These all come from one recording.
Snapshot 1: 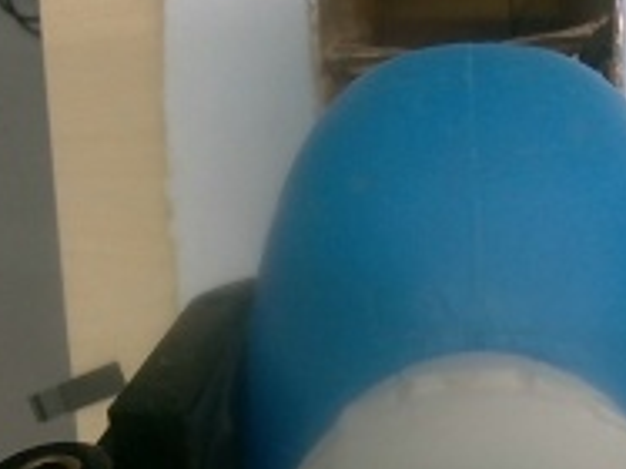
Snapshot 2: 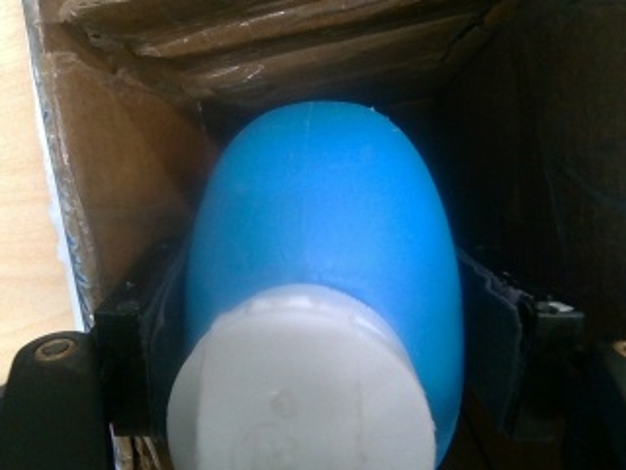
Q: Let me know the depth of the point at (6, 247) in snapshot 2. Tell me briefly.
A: Roughly 0.272m.
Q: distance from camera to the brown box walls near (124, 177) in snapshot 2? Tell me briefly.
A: Around 0.092m.
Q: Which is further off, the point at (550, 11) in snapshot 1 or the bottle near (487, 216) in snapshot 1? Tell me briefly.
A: Farther: the point at (550, 11) in snapshot 1
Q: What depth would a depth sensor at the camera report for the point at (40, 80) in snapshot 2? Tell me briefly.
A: Roughly 0.073m.
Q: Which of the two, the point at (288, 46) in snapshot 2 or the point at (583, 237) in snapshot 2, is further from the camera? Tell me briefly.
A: It's the point at (288, 46) in snapshot 2.
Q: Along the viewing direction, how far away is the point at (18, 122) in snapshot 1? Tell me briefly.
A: 1.199m.
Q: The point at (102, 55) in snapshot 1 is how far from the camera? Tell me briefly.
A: Estimated at 0.477m.
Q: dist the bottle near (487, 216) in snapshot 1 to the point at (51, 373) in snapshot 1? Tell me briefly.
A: Best guess: 1.219m.
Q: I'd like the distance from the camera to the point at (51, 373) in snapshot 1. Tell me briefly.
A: It's roughly 1.195m from the lens.
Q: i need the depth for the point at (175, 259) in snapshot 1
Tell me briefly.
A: Maybe 0.465m.
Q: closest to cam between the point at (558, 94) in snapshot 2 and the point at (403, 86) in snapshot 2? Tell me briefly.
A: The point at (558, 94) in snapshot 2 is nearer.
